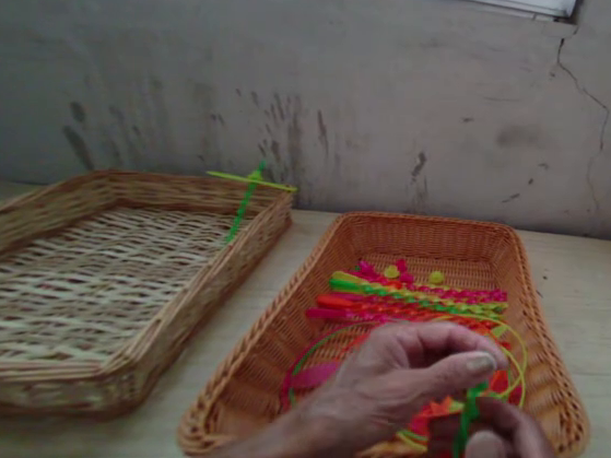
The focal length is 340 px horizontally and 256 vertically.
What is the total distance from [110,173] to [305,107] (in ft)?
1.110

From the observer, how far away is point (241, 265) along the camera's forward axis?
57.4 cm

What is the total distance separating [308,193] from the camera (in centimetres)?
77.2

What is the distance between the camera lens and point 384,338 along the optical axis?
21.4 centimetres

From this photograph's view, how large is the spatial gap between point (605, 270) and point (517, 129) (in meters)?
0.400

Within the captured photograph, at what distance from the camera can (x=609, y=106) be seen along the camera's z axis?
440mm

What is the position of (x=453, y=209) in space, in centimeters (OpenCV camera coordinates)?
(29.9, -4.8, 70.5)

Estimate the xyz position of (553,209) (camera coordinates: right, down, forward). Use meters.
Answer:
(0.523, -0.042, 0.636)

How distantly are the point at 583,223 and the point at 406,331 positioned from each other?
70.1 cm

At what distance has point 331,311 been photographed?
46.1cm

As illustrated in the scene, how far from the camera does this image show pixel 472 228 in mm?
548

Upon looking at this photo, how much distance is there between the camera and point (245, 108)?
678mm

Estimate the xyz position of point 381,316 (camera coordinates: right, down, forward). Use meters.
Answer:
(0.090, 0.142, 0.447)

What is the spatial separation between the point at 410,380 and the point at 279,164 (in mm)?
620

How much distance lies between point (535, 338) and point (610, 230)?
0.562 m

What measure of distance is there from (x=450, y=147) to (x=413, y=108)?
11.9cm

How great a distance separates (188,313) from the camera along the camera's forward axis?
19.02 inches

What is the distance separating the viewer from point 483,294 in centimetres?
46.2
